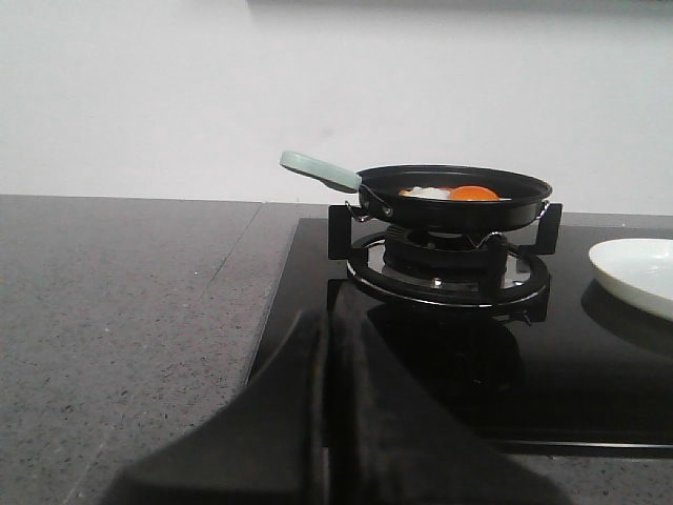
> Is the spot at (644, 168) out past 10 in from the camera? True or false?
True
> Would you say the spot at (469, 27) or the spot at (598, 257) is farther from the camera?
The spot at (469, 27) is further away.
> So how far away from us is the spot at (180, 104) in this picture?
27.8 in from the camera.
